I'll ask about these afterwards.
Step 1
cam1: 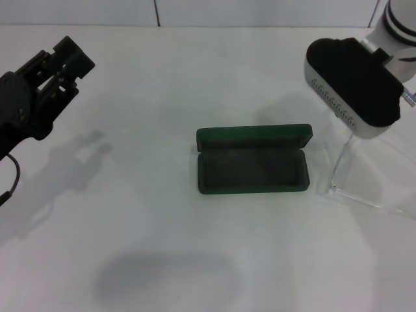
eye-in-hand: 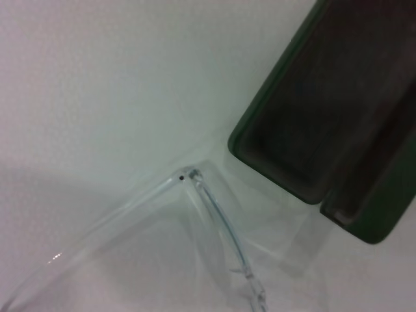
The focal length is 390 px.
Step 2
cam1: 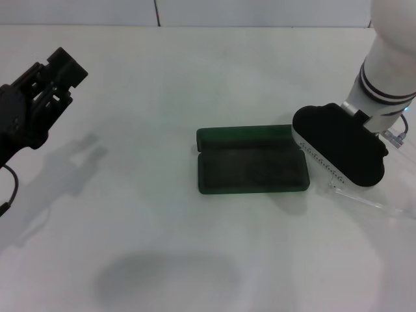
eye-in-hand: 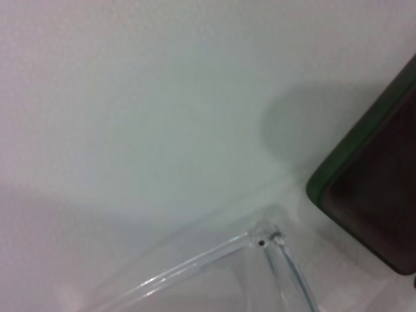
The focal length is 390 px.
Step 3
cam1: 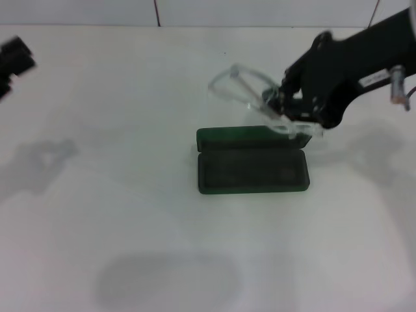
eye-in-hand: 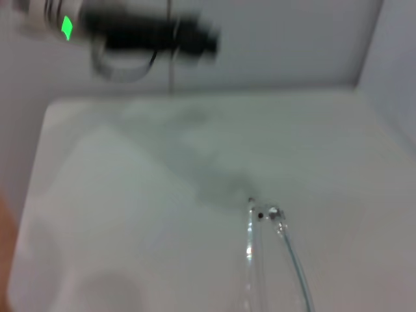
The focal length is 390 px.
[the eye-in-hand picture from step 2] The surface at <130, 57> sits sixteen centimetres from the camera.
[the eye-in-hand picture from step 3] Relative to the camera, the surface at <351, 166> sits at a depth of fifty-eight centimetres.
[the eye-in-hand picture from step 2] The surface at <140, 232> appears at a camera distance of seventeen centimetres.
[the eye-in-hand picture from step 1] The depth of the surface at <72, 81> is twenty centimetres.
